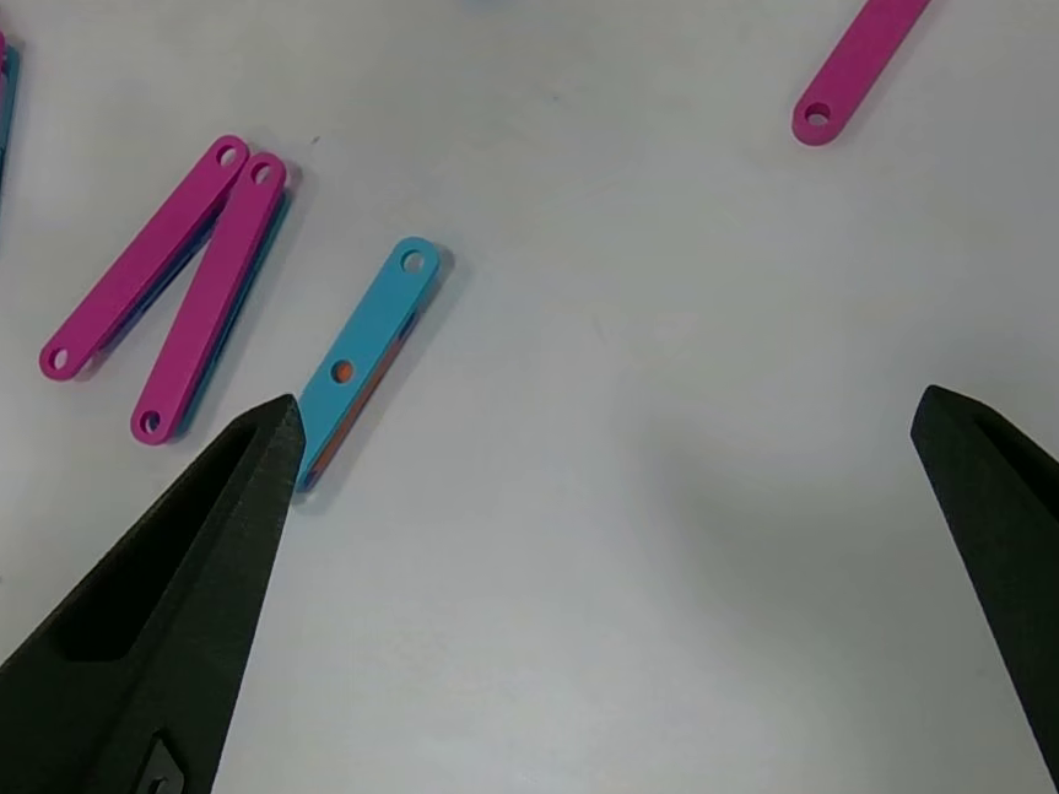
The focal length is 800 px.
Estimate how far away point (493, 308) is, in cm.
30.6
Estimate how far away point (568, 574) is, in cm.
28.1
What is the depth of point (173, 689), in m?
0.083
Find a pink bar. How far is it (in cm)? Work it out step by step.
Pixel: (92, 323)
Endpoints: (48, 377), (242, 141)
Span in pixels = √((242 - 48)² + (377 - 141)²) = 306 px
True span ≈ 12.9 cm
Distance from the camera = focal length × true span / span in pixels = 800 × 12.9 / 306 = 33.7 cm
